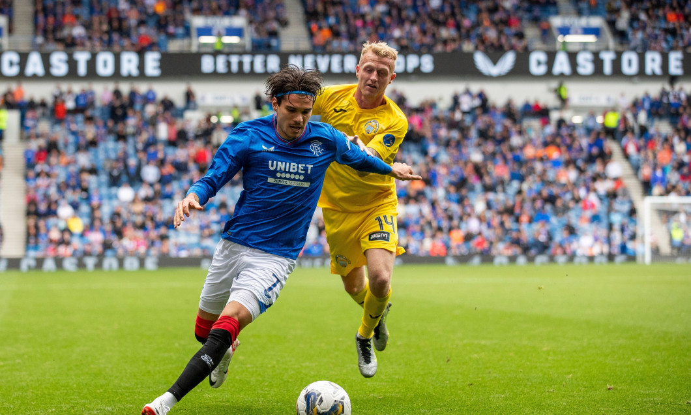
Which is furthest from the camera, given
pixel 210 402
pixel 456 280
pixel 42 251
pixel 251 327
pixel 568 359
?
pixel 42 251

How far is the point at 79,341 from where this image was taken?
30.4 ft

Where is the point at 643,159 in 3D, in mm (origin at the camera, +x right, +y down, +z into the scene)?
(12395, -1991, 29547)

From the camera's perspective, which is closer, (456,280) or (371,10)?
(456,280)

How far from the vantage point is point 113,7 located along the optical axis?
102 feet

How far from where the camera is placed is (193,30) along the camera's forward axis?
3108cm

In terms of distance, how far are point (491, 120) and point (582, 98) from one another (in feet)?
17.3

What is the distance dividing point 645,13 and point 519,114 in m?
9.02

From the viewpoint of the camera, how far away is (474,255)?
24797mm

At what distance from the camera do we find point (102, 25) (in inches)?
1188

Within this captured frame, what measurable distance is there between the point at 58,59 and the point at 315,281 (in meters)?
16.6

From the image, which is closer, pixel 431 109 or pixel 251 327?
pixel 251 327

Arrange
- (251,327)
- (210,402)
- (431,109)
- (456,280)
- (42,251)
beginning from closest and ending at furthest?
(210,402) → (251,327) → (456,280) → (42,251) → (431,109)

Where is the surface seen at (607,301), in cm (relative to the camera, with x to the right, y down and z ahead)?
(501, 179, 1361)

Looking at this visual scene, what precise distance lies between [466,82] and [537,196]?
25.9ft

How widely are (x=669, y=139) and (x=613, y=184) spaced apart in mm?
4363

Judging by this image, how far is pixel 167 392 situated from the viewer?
4469mm

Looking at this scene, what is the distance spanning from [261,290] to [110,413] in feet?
5.25

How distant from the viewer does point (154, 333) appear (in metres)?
9.98

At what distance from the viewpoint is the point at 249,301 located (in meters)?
5.06

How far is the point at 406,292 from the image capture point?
1576cm

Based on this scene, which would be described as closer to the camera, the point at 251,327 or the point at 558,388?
the point at 558,388

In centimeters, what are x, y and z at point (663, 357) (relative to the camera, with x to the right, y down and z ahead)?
(351, 165, 784)
